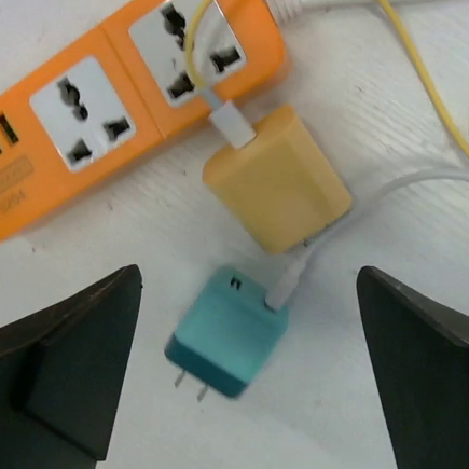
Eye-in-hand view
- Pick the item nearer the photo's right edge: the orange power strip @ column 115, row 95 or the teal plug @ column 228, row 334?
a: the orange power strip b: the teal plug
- b
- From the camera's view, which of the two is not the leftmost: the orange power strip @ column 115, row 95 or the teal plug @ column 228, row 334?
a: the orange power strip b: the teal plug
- b
